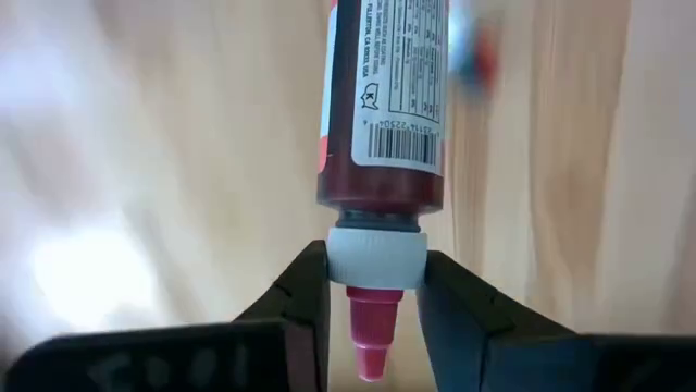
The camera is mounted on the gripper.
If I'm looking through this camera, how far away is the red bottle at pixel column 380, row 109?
3.4 in from the camera.
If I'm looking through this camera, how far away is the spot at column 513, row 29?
6.9 in from the camera.
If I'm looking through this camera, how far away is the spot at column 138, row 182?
9.0 in from the camera.
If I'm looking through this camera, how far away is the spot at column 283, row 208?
8.9 in from the camera.
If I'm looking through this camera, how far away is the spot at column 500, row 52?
7.1 in from the camera.
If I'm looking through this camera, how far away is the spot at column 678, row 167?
7.6 in from the camera.
